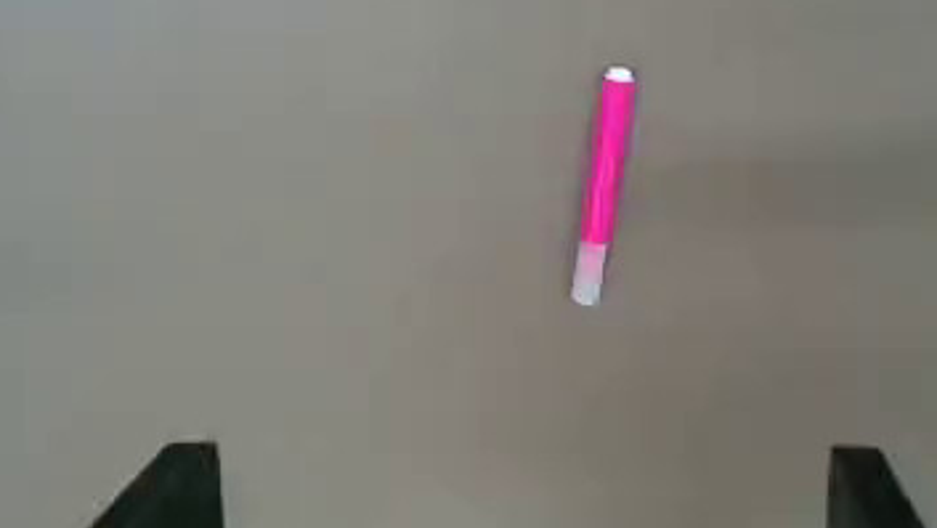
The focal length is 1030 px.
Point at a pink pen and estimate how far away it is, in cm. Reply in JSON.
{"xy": [603, 181], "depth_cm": 55.9}
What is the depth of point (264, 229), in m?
0.572
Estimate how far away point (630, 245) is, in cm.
57.7
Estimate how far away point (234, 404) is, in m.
0.590
